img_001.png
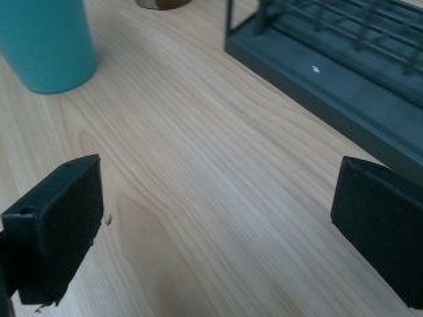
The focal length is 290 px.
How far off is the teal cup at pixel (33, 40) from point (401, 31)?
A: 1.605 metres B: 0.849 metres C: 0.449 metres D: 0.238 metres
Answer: D
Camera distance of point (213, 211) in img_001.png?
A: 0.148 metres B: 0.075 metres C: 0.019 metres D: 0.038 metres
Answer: A
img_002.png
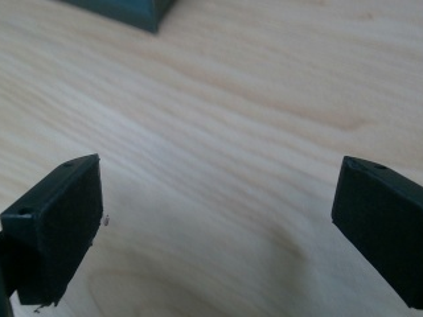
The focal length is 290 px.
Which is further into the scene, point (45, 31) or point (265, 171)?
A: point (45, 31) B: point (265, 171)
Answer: A
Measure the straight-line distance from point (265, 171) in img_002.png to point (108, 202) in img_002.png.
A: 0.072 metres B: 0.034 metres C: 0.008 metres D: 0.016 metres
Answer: A
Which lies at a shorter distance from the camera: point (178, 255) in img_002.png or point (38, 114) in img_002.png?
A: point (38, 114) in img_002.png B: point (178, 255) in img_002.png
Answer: B
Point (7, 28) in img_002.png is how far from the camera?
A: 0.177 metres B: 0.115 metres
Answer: A
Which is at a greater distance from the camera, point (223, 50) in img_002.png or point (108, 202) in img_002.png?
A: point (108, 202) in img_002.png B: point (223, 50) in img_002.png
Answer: B
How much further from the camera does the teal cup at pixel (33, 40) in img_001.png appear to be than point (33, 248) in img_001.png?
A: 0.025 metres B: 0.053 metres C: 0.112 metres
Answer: C
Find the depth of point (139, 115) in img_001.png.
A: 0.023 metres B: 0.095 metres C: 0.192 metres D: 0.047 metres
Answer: C
